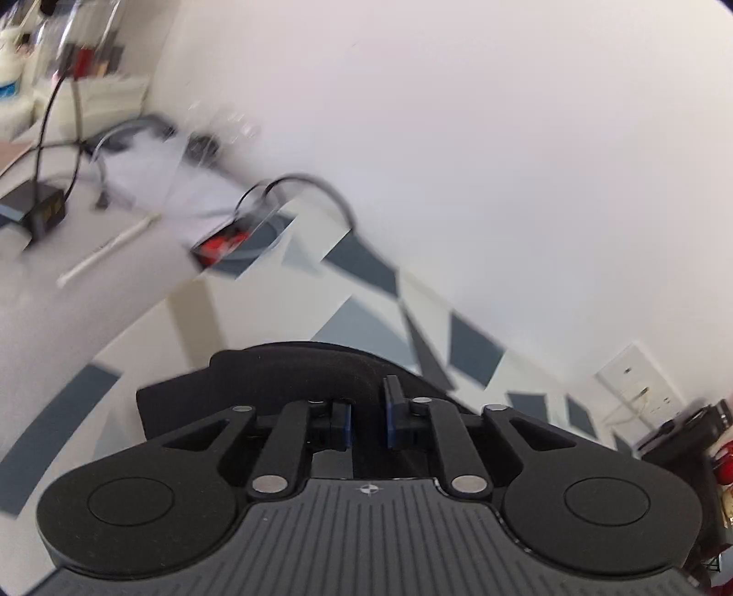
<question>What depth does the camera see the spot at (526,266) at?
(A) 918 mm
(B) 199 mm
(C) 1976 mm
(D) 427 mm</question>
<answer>(D)</answer>
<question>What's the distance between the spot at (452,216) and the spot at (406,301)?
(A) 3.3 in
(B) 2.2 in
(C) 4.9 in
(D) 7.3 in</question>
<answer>(C)</answer>
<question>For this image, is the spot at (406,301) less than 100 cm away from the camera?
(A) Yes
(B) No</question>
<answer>(A)</answer>
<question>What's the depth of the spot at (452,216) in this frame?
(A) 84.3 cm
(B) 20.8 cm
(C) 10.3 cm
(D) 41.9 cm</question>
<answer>(D)</answer>
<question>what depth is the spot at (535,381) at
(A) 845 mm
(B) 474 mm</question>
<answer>(B)</answer>
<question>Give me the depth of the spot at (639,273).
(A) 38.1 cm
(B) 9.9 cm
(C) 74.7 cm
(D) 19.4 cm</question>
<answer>(A)</answer>
